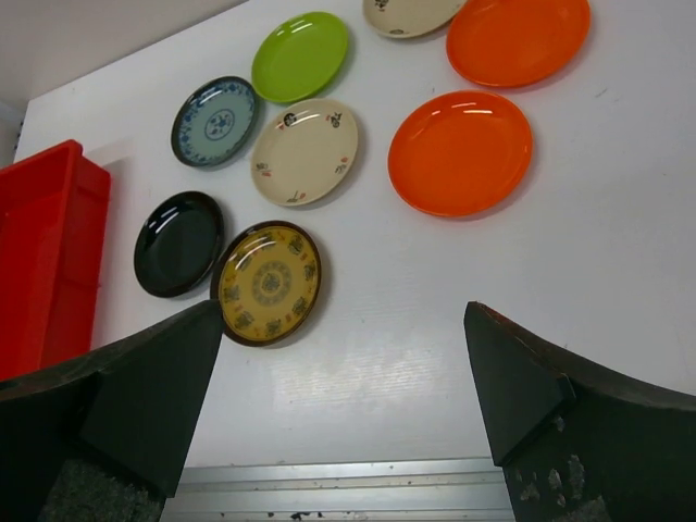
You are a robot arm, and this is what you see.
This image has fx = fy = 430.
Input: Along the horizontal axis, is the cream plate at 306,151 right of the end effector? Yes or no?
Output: no
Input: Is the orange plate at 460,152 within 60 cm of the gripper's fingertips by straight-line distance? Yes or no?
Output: yes
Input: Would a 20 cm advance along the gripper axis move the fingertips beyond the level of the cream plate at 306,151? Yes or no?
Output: no
